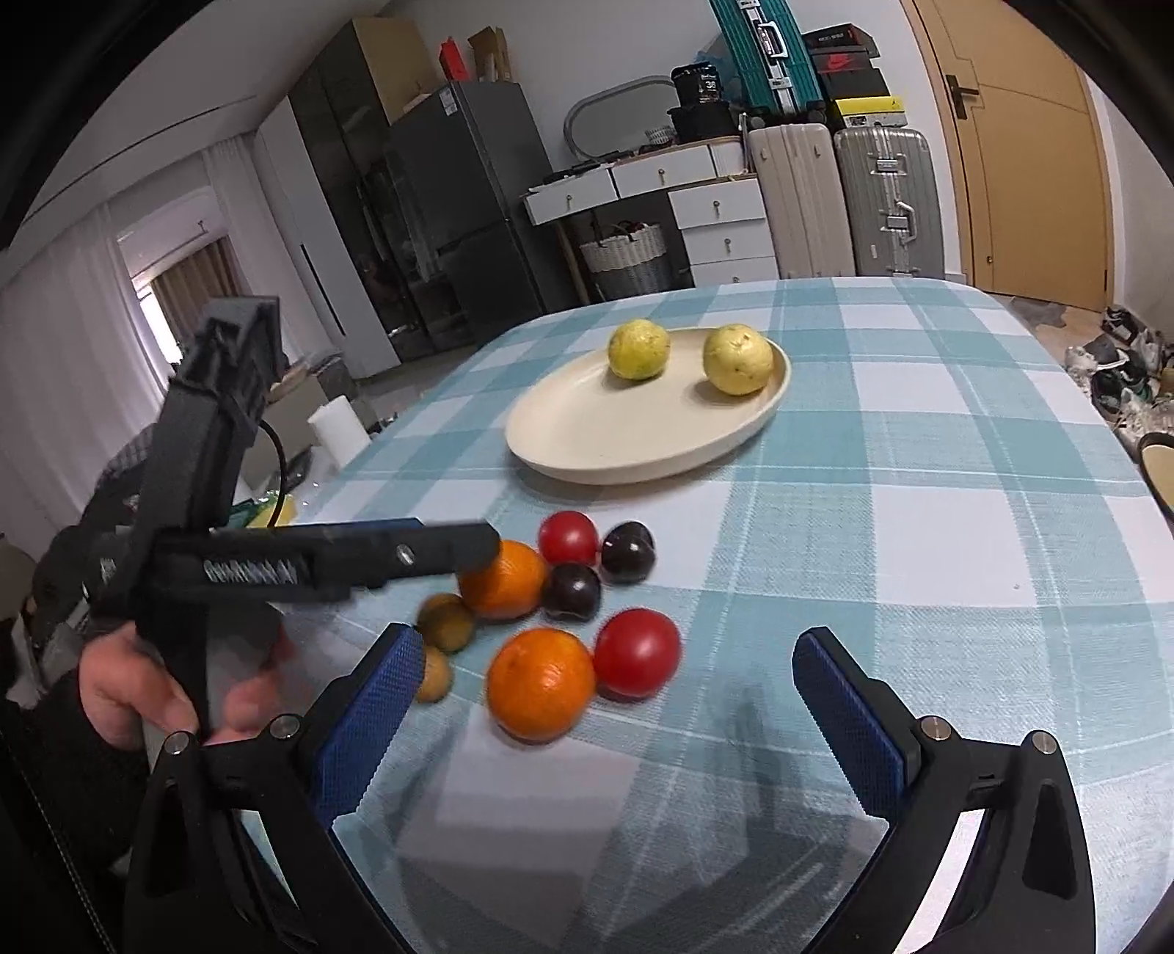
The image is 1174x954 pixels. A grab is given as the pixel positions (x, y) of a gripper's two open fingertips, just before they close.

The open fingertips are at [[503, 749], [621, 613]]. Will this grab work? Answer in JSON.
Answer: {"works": true}

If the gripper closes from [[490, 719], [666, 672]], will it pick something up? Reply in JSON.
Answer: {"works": false, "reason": "finger_hits_object"}

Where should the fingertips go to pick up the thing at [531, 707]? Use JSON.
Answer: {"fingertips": [[580, 793], [594, 611]]}

